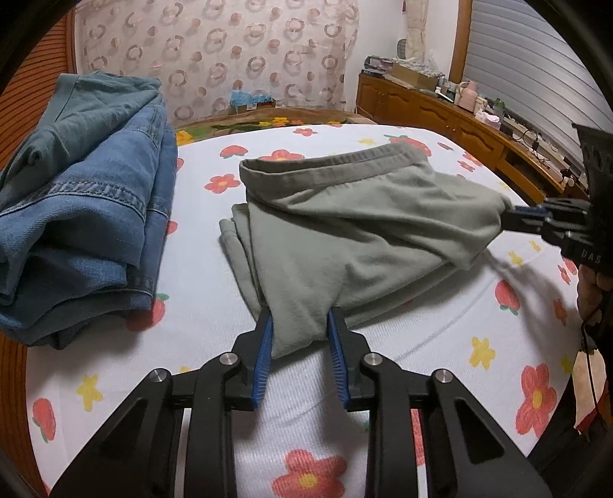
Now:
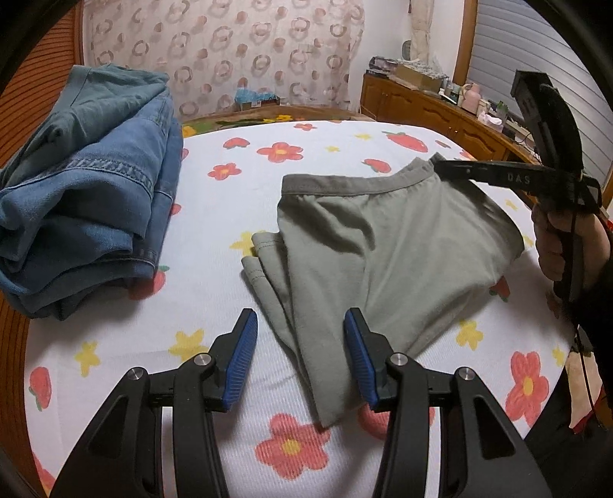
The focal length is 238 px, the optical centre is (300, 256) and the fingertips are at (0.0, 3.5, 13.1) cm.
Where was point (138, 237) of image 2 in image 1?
[131, 267]
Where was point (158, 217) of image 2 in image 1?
[152, 240]
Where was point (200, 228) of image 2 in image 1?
[199, 249]
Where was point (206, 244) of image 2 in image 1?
[206, 267]
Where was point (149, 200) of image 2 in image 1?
[142, 223]
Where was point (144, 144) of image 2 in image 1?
[134, 160]
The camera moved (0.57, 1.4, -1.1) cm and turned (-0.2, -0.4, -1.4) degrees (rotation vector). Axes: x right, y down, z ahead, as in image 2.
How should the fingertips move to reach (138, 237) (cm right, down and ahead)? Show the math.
Match in image 1: (131, 267)
Lens distortion: too large to triangulate
Depth ≈ 11.5 cm
Right of the camera ≈ -9.5 cm
Down from the camera ≈ -1.1 cm
From the fingertips = (right, down, depth) − fingertips = (-9.5, -1.1, 11.5) − (0.0, 3.5, 13.1) = (-9.5, -4.6, -1.6) cm
Between the fingers? no
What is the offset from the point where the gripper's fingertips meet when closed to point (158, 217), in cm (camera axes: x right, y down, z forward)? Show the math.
Match in image 1: (152, 240)
Lens distortion: too large to triangulate
Depth ≈ 14.6 cm
Right of the camera ≈ -10.1 cm
Down from the camera ≈ -2.8 cm
From the fingertips = (right, down, depth) − fingertips = (-10.1, -2.8, 14.6) − (0.0, 3.5, 13.1) = (-10.1, -6.3, 1.5) cm
Between the fingers? no
